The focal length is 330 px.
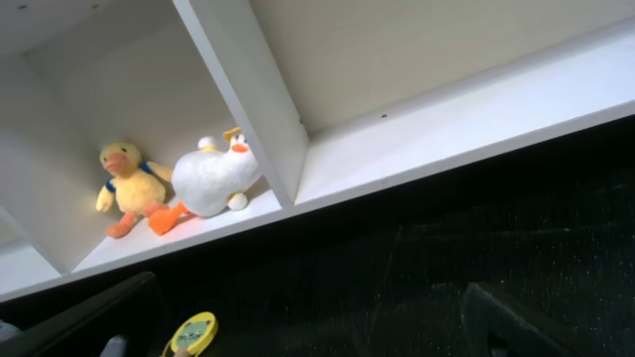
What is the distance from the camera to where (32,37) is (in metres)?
0.398

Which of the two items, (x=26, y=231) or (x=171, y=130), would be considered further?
(x=171, y=130)

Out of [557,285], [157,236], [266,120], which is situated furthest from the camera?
[157,236]

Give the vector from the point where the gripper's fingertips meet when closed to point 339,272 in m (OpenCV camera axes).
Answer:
(0.026, 0.069, 0.256)

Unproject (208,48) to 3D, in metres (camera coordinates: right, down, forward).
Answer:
(-0.089, -0.111, 0.269)

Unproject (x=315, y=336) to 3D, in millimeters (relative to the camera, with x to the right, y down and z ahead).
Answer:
(-1, 143, 298)

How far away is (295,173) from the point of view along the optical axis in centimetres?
37.1

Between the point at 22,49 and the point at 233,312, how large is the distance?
1.420 ft

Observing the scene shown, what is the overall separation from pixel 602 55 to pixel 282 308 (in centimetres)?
43.5

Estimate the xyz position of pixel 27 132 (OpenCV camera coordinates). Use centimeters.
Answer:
(-36.7, -6.3, 41.0)

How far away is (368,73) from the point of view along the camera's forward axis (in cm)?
45.2

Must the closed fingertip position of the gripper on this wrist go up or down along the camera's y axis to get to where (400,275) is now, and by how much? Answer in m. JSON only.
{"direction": "down", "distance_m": 0.062}

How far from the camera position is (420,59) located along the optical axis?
0.441 meters

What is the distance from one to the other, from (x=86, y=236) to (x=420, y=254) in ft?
1.432

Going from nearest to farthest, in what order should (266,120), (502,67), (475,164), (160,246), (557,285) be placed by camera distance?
1. (557,285)
2. (475,164)
3. (266,120)
4. (160,246)
5. (502,67)

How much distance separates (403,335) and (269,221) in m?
0.166

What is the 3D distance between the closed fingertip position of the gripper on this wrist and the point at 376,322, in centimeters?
21.5

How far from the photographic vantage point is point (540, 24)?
41.3 cm

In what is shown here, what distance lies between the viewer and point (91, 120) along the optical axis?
0.473 meters

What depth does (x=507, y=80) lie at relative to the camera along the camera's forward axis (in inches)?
15.07

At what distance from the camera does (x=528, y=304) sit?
0.805ft

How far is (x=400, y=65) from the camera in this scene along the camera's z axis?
1.461 ft

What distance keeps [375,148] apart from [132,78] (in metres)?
0.342

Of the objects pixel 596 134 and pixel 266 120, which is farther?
pixel 596 134

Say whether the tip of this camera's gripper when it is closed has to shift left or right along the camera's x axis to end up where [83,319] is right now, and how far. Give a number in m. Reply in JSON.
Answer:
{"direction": "left", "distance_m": 0.050}

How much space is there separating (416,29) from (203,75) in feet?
0.942
